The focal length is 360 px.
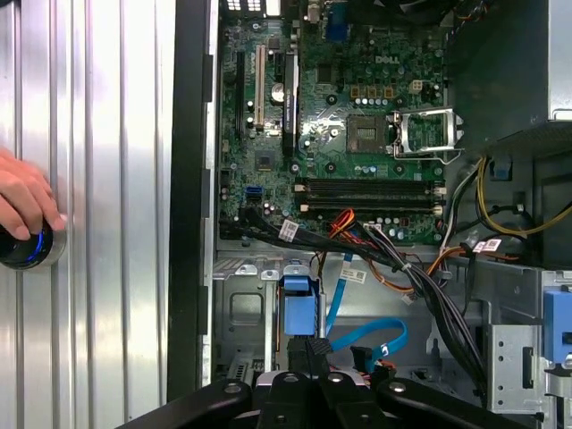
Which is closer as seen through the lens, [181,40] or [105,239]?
[181,40]

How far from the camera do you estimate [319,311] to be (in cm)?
25.2

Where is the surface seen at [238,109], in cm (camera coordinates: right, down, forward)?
(-4.9, -11.6, 37.8)

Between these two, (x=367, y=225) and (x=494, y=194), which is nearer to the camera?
(x=367, y=225)

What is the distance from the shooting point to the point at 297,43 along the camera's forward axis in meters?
0.38

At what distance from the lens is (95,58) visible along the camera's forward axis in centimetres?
39.9

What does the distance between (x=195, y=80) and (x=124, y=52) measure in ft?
0.78

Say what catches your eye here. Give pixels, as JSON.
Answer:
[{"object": "flat blue wire", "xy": [401, 339]}]

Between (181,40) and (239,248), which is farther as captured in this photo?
(239,248)

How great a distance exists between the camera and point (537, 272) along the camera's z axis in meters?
0.24

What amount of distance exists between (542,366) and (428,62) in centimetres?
31.3

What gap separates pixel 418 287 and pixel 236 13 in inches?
13.30

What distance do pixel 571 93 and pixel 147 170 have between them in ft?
1.28

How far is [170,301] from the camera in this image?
224 millimetres

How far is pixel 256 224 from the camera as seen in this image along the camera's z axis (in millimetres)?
328

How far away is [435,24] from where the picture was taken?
13.78 inches

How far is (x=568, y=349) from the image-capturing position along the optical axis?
232 mm

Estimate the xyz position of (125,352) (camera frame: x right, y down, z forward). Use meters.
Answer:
(-0.179, 0.151, 0.397)
